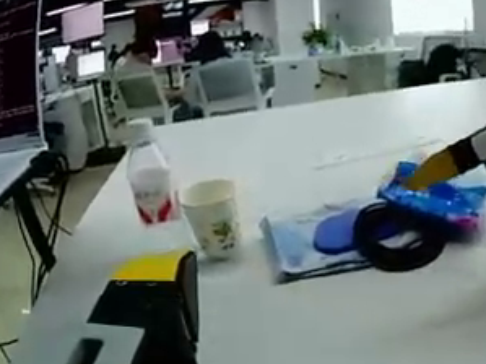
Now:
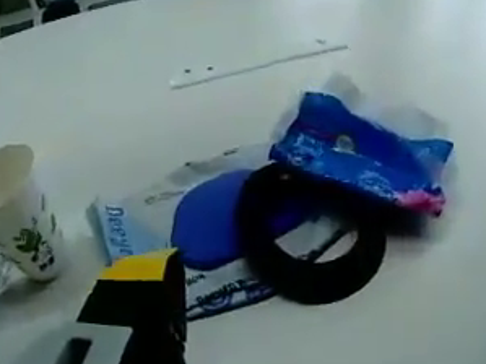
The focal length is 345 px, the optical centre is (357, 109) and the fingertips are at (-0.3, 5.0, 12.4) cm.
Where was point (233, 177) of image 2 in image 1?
[353, 211]
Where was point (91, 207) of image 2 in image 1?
[263, 221]
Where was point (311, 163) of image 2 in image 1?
[400, 199]
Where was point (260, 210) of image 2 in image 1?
[369, 225]
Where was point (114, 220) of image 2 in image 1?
[276, 230]
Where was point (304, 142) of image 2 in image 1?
[397, 189]
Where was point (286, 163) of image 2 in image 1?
[386, 199]
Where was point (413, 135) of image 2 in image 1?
[466, 185]
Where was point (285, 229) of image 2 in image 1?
[384, 237]
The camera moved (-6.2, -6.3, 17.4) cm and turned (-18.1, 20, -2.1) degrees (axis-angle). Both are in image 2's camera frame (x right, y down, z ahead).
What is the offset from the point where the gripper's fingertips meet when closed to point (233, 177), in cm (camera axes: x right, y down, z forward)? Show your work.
In image 1: (353, 211)
Lens distortion: small
Corrected for the turn = (353, 211) rotated by (18.1, -20, 2.1) degrees = (227, 99)
Shift in y = 99 − 177 = -78 px
Pixels from centre = 99 − 109 = -10 px
Depth = (focal length × move down − pixels from centre × move ahead) ÷ shift = (345 × (-6.3) − (-10) × 17.4) ÷ (-78) = (-2173.5 − (-174)) ÷ (-78) = -1999.5 ÷ (-78) = 25.6 cm
Right of the camera ≈ -9.8 cm
Down from the camera ≈ 5.4 cm
From the fingertips = (right, down, depth) − fingertips = (-9.8, 5.4, 25.6) − (-0.3, 5.0, 12.4) = (-9.5, 0.4, 13.2) cm
Would the fingertips close on that exact spot? no
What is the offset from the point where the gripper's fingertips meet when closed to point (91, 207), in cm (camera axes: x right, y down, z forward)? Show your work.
In image 1: (263, 221)
Lens distortion: too large to triangulate
Depth ≈ 19.2 cm
Right of the camera ≈ -19.8 cm
Down from the camera ≈ 7.2 cm
From the fingertips = (right, down, depth) − fingertips = (-19.8, 7.2, 19.2) − (-0.3, 5.0, 12.4) = (-19.5, 2.2, 6.8) cm
Would the fingertips close on that exact spot? no
